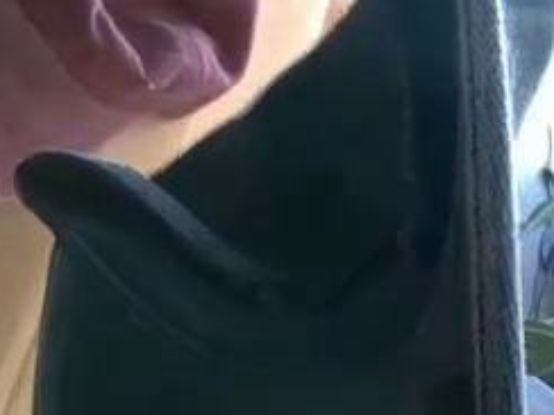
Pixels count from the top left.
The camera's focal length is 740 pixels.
Which would the camera see as farther away: the spot at <185, 311> or the spot at <32, 28>?
Options: the spot at <185, 311> | the spot at <32, 28>
the spot at <32, 28>
Estimate how far from the lens the spot at <160, 75> is.
Options: 0.817 meters | 0.203 meters | 0.407 meters | 0.101 meters
0.407 meters
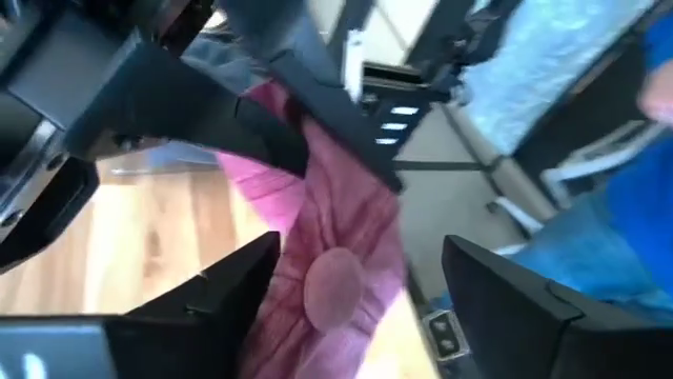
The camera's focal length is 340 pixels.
Which would the camera see as farther away: the spot at <542, 47> or the spot at <41, 268>?
Options: the spot at <542, 47> | the spot at <41, 268>
the spot at <542, 47>
Estimate how far from the lens the spot at <117, 172> is.
Options: 0.360 meters | 0.631 meters | 0.205 meters
0.360 meters
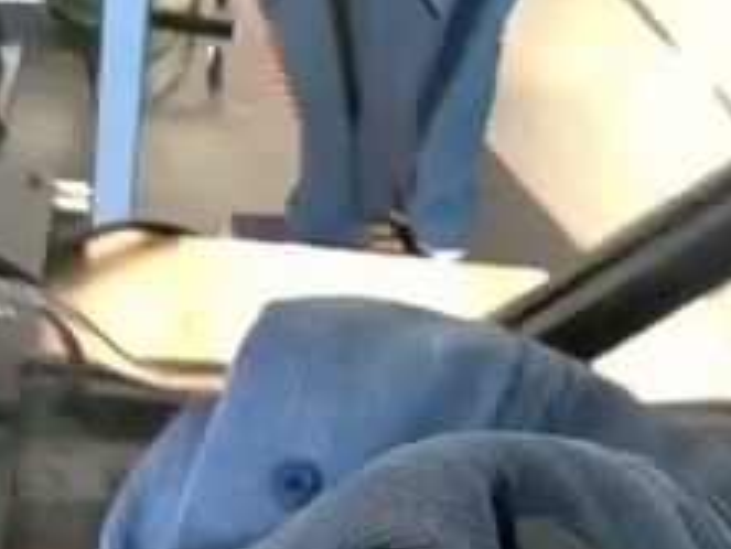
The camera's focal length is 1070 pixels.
Which would the camera see as farther away: the spot at <71, 345> or the spot at <339, 21>?
Options: the spot at <71, 345> | the spot at <339, 21>
the spot at <71, 345>
Estimate how far from the lens the spot at <147, 405> is.
Options: 0.343 meters | 0.745 meters | 0.233 meters | 0.506 meters
0.343 meters
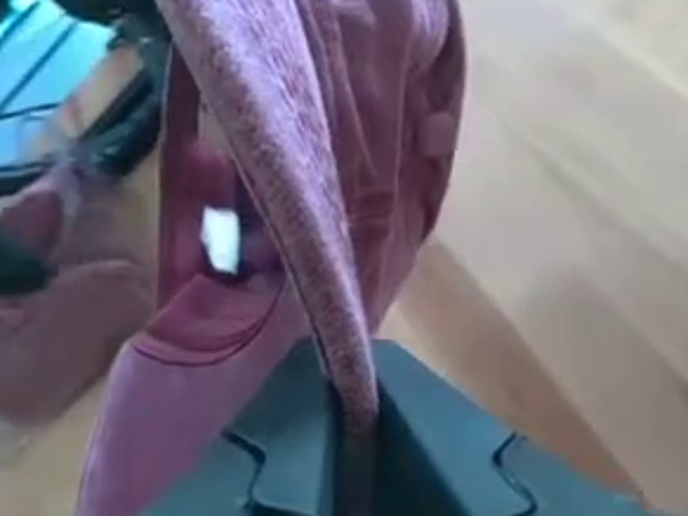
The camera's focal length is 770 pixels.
Which would the camera see as farther away: the spot at <550, 293> or the spot at <566, 3>?
Options: the spot at <566, 3> | the spot at <550, 293>
the spot at <566, 3>
Estimate how far from the lens the spot at <472, 488> is.
Options: 0.198 meters | 0.066 meters | 0.095 meters | 0.137 meters
0.066 meters
